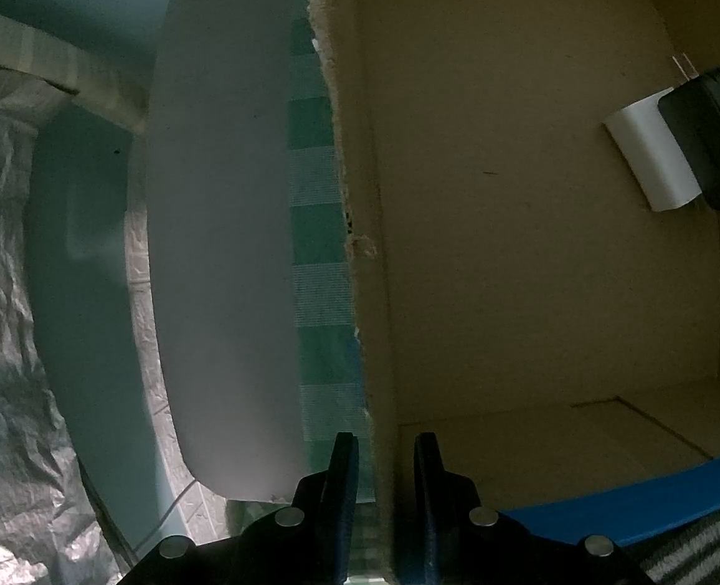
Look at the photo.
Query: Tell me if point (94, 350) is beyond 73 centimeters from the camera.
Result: No.
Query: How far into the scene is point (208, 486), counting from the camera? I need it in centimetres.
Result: 19.5
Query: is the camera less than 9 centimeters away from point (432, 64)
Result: No.
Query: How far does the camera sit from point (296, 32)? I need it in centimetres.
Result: 17.8
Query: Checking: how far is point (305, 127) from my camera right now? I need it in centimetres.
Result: 17.9
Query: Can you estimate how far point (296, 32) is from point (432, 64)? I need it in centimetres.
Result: 7.8
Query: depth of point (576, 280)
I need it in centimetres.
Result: 17.3
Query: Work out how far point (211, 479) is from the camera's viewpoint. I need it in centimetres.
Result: 19.4
